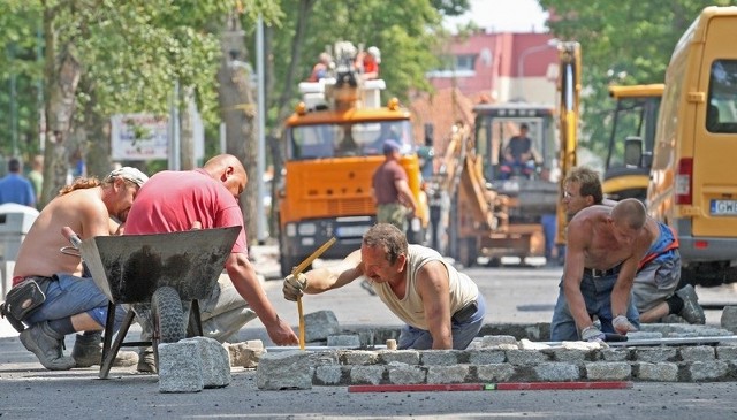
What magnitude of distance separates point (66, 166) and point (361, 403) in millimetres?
20816

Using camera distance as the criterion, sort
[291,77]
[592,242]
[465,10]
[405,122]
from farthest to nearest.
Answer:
[465,10], [291,77], [405,122], [592,242]

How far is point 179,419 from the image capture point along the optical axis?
10.8m

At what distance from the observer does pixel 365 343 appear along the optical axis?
1509 cm

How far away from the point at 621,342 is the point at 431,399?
2402mm

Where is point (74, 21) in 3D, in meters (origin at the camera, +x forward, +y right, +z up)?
(30.83, -4.06, 2.61)

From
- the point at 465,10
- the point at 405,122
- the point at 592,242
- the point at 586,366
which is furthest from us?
the point at 465,10

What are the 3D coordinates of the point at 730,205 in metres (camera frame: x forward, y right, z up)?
(21.33, 3.46, 0.04)

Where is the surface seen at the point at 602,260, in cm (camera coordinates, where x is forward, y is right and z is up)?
(1476, 155, -33)

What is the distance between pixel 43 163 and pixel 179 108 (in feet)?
7.71

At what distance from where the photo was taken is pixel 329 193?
3416 centimetres

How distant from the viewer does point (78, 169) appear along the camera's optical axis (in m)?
53.0

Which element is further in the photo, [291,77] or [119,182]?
[291,77]

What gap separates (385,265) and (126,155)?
24.2 m

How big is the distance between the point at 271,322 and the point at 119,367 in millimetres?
1936

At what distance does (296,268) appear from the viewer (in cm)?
1197

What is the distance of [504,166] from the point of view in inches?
1652

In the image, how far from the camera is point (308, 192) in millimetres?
34250

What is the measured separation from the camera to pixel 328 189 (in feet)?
112

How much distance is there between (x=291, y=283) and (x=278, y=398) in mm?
693

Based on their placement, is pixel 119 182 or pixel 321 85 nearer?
pixel 119 182

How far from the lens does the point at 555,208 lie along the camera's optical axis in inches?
1581

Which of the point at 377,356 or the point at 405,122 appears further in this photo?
the point at 405,122
